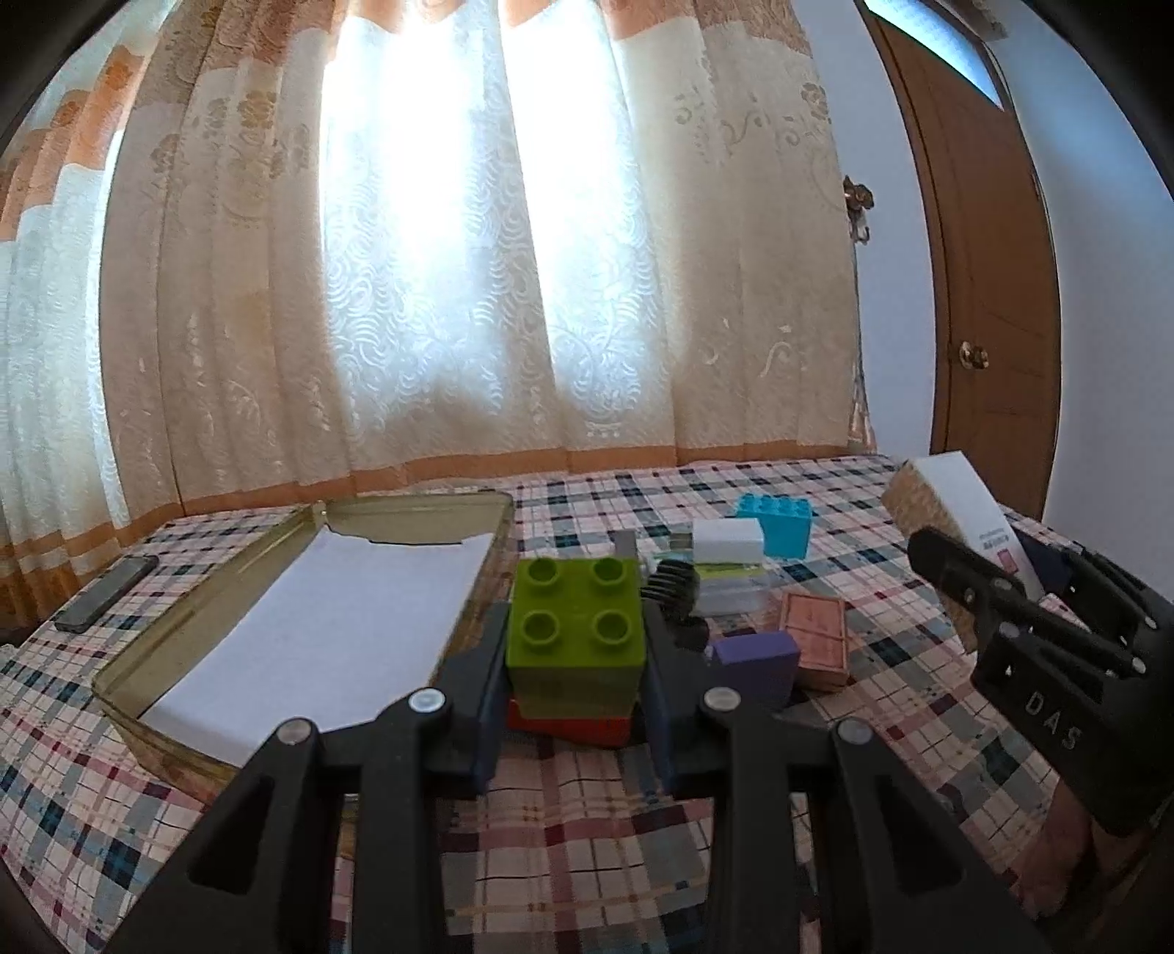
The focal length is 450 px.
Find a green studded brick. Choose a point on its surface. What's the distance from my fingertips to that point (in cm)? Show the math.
Where the fingertips would meet: pixel (572, 618), depth ≈ 13.1 cm
Green studded brick: pixel (576, 624), depth ≈ 9.8 cm
Ahead = object depth − fingertip depth = 9.8 − 13.1 = -3.3 cm
Right of the fingertips ≈ 0.1 cm
Down from the fingertips ≈ -0.7 cm
Distance = √(ahead² + right² + down²) = √((-3.3)² + 0.1² + (-0.7)²) = 3.4 cm
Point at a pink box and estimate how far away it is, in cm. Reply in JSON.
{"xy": [815, 638], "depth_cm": 21.2}
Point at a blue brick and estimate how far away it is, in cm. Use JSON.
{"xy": [779, 523], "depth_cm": 33.1}
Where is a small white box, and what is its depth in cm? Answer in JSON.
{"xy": [727, 542], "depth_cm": 27.5}
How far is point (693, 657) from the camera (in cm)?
9.2
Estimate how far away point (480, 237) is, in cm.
44.9
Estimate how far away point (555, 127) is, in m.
0.40
